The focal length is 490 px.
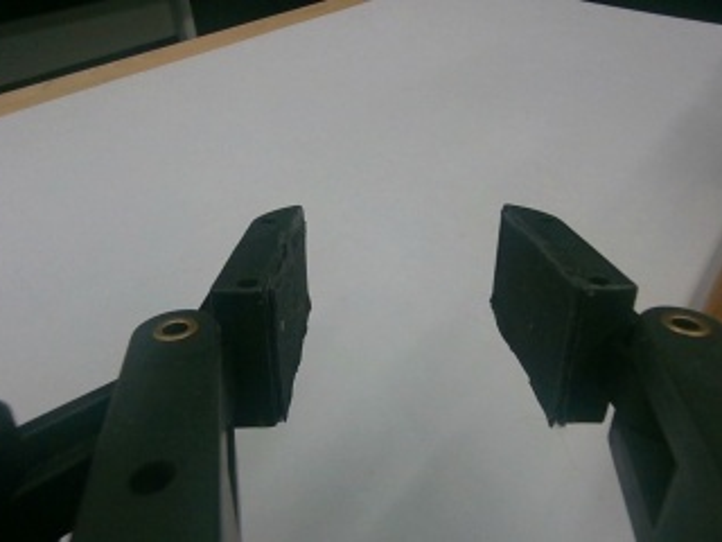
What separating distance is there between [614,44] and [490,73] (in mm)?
142

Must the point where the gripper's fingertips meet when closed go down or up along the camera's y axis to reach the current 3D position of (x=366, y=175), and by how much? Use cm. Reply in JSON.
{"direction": "up", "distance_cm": 4.7}

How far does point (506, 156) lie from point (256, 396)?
0.768 feet

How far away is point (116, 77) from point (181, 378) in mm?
390

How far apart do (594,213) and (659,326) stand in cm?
18.3

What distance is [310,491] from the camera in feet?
0.454

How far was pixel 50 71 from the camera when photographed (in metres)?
1.500

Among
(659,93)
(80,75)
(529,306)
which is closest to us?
(529,306)

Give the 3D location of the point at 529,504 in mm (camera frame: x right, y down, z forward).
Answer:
(47, 65, 135)

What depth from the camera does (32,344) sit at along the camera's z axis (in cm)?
17.9

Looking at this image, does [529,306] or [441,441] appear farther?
[441,441]

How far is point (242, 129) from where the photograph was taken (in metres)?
0.302

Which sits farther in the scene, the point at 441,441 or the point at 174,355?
the point at 441,441

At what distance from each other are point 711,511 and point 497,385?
0.116m

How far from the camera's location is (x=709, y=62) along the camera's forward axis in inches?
15.29

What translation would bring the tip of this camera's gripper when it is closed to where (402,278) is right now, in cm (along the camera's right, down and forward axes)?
(1.0, 0.8, 9.6)

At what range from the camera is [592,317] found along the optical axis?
0.253 ft

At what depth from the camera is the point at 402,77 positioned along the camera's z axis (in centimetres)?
36.2

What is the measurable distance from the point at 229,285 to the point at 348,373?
95 mm

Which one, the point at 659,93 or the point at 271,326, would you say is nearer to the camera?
the point at 271,326

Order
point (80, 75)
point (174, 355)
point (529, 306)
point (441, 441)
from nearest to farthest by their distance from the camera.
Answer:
1. point (174, 355)
2. point (529, 306)
3. point (441, 441)
4. point (80, 75)

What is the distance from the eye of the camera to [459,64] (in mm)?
382

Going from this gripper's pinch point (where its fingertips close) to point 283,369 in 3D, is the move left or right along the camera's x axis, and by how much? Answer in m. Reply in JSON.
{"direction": "left", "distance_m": 0.021}

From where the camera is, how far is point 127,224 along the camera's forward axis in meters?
0.232

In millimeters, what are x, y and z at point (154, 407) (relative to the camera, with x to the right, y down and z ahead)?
(-26, 17, 61)

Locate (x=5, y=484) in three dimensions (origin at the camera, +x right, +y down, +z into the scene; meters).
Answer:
(-0.044, 0.026, 0.061)

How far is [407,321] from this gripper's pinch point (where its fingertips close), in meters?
0.082
